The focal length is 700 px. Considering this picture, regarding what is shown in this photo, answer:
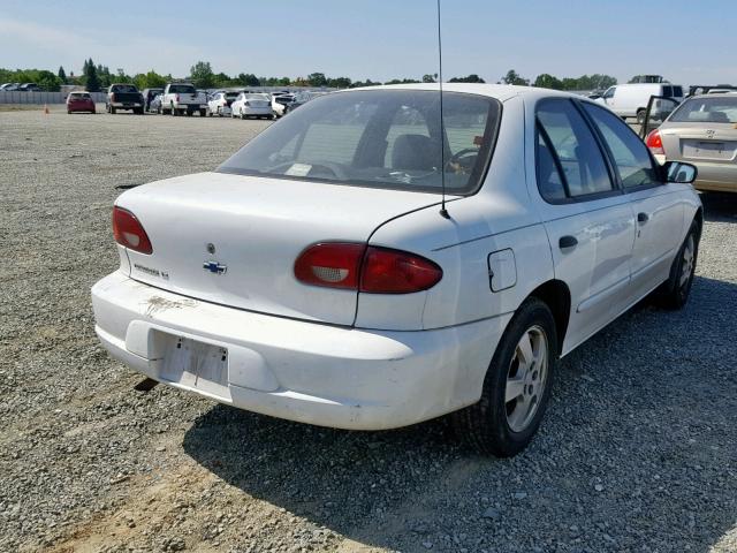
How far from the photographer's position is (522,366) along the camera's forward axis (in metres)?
3.10

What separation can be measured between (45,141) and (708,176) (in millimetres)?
17537

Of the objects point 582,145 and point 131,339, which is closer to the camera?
point 131,339

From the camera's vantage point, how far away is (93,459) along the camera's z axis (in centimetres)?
301

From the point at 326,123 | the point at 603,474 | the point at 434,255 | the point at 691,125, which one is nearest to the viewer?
the point at 434,255

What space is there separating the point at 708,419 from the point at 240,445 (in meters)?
2.32

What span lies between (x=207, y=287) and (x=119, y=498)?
2.93 ft

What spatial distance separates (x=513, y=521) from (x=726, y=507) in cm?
88

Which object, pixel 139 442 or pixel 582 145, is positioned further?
pixel 582 145

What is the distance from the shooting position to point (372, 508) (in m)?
2.71

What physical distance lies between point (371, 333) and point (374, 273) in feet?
0.69

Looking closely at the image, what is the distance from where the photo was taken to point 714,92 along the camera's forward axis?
1041 cm

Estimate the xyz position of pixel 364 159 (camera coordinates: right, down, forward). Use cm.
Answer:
(-2, -54, 322)

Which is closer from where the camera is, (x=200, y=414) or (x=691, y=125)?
(x=200, y=414)

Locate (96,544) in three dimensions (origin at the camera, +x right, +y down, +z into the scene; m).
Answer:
(-0.96, 0.94, 2.47)

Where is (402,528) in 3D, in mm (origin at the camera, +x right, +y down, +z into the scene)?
(125, 929, 2598)

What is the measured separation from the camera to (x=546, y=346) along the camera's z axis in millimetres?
3223

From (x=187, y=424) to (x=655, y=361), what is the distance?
9.17ft

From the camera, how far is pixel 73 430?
3.25 metres

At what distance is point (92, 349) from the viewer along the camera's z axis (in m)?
4.21

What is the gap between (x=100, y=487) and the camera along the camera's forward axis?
2809 mm

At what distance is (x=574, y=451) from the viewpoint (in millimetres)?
3182

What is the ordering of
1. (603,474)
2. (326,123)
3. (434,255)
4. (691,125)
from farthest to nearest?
1. (691,125)
2. (326,123)
3. (603,474)
4. (434,255)
